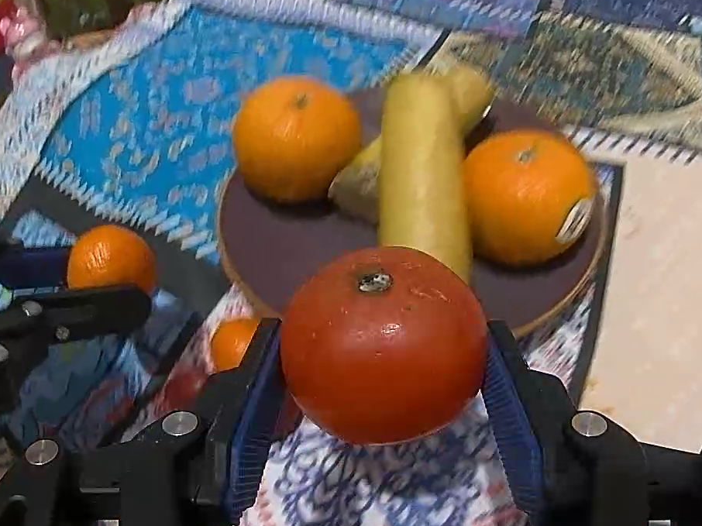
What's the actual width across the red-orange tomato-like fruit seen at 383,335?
4.6 centimetres
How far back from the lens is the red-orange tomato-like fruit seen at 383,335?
9.5 centimetres
